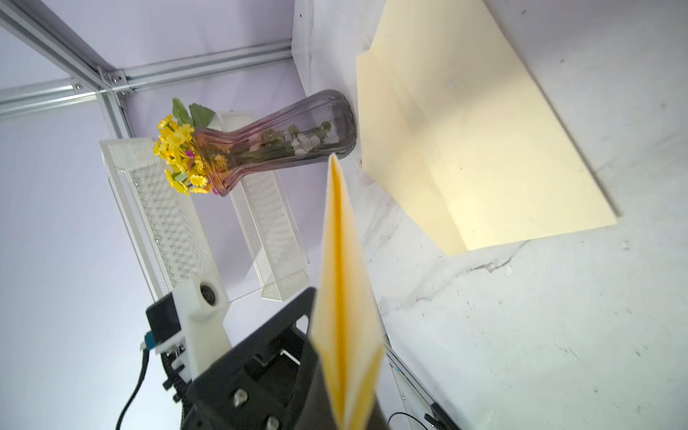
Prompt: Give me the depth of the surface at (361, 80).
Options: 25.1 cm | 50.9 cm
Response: 25.1 cm

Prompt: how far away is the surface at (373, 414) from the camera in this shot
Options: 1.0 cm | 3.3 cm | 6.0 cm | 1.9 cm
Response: 6.0 cm

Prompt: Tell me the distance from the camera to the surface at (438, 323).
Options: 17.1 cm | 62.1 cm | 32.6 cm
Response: 32.6 cm

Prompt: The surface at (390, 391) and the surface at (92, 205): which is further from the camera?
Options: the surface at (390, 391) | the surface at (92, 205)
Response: the surface at (390, 391)

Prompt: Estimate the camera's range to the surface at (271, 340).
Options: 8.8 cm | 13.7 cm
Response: 13.7 cm

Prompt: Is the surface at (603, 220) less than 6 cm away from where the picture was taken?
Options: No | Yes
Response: No

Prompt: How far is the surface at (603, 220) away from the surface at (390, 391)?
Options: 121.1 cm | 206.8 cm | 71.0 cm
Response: 71.0 cm

